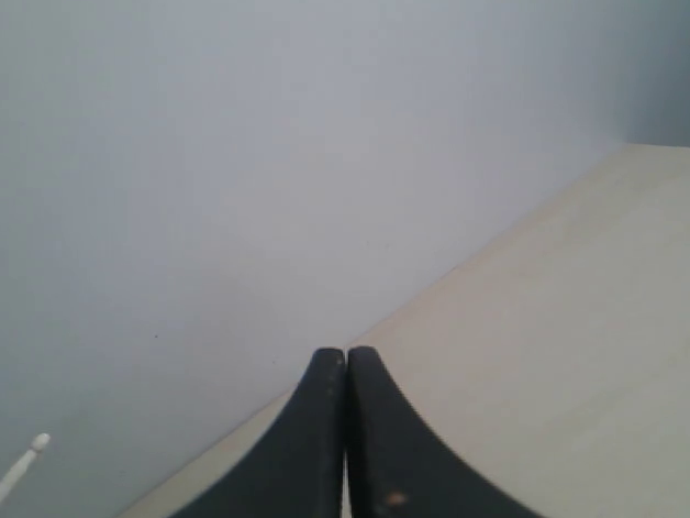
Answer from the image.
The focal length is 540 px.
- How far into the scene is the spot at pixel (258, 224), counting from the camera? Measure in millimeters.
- about 557 mm
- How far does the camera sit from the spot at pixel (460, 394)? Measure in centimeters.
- about 48 cm
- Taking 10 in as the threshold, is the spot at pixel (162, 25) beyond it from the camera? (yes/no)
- yes
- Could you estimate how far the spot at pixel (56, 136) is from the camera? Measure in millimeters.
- about 466 mm
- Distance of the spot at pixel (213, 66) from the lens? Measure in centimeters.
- about 48 cm
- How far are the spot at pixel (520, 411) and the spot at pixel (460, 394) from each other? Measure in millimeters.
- about 64 mm
